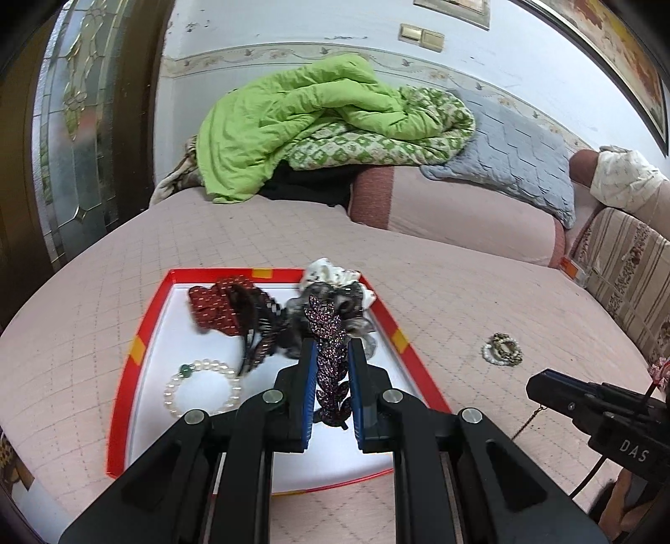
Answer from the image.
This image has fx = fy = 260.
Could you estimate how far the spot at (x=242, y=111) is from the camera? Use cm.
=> Estimated at 59 cm.
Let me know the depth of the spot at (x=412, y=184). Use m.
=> The camera is 0.64 m from the spot at (x=412, y=184).
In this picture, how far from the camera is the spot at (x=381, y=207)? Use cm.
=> Maybe 66 cm.
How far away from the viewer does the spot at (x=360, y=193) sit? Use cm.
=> 68 cm.
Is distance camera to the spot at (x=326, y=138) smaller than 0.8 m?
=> Yes
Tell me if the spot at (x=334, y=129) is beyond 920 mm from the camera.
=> No
